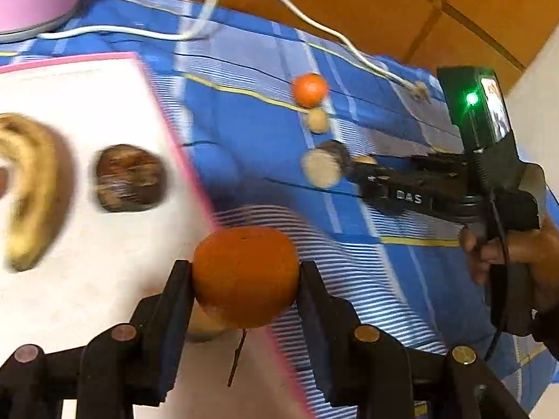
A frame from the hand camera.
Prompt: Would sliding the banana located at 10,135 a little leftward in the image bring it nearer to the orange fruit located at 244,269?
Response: no

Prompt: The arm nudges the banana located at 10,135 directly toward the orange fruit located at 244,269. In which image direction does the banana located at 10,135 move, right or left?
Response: right

